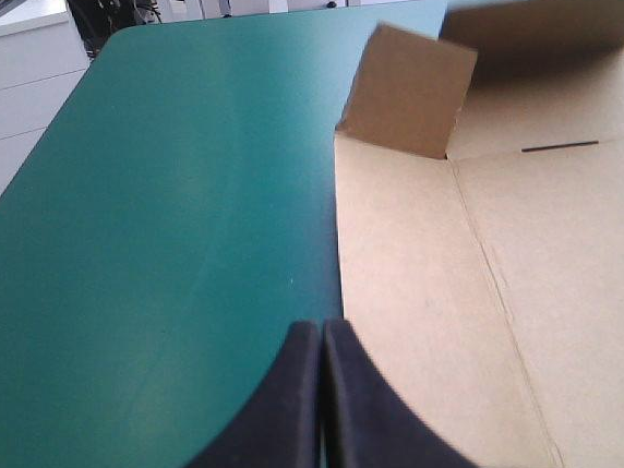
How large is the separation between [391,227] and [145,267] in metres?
0.178

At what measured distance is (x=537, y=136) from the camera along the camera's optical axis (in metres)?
0.458

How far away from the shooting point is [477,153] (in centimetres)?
45.0

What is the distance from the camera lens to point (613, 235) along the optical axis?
36.7 centimetres

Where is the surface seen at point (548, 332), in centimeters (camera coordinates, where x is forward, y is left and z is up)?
(31.8, -13.8, -5.7)

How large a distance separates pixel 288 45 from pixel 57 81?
1111 millimetres

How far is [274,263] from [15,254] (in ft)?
0.657

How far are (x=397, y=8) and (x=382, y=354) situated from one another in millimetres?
531

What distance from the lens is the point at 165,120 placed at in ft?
1.776

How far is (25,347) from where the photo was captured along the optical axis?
34.9 centimetres

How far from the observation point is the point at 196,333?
344 millimetres

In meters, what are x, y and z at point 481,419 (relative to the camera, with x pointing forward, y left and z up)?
(0.284, -0.088, -0.096)

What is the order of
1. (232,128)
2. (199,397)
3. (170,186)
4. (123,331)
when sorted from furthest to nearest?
(232,128) → (170,186) → (123,331) → (199,397)

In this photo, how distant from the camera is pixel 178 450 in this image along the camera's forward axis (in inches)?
11.40

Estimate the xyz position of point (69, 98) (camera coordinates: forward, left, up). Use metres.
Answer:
(0.596, 0.266, 0.149)

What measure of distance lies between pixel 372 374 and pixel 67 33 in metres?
1.596

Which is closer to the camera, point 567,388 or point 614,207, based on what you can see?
point 567,388

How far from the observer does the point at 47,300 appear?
37.6cm

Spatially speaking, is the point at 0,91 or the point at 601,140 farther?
the point at 0,91

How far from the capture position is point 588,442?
0.271 metres

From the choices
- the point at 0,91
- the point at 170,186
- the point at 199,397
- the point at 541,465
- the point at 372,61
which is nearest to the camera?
the point at 541,465

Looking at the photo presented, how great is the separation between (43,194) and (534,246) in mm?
397

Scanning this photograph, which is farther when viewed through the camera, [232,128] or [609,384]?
[232,128]
